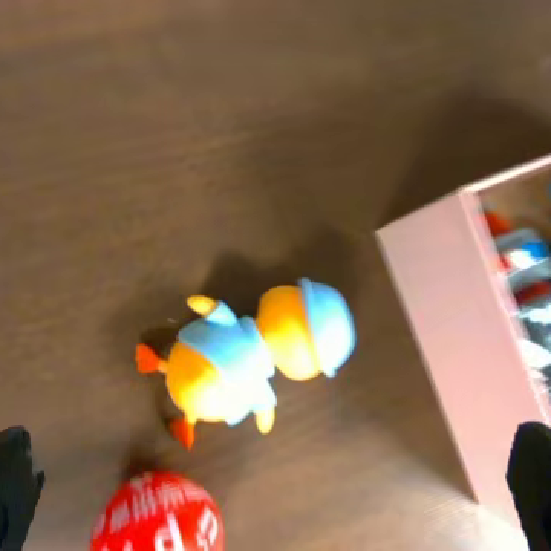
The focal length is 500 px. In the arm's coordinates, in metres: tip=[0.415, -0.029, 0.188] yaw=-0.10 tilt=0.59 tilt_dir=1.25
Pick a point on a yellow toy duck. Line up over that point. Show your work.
Yellow toy duck: pixel (227, 351)
Where the gripper would land: (230, 379)
Offset right in the picture ≈ -0.002 m
Offset up in the picture ≈ 0.015 m
Picture right, in the arm's axes = (cos(yaw), sin(yaw)) = (cos(-0.10), sin(-0.10)) = (0.995, -0.100)
Picture up, in the arm's axes = (-sin(yaw), cos(yaw)) = (0.100, 0.995)
Move = offset right × picture right + offset up × picture up = -0.002 × (0.995, -0.100) + 0.015 × (0.100, 0.995) = (0.000, 0.015) m
Target = tip + move = (0.415, -0.029) + (0.000, 0.015) = (0.415, -0.014) m
Length of the move = √(0.000² + 0.015²) = 0.015 m
Already lined up (within 0.02 m)? 0.015 < 0.02, so yes
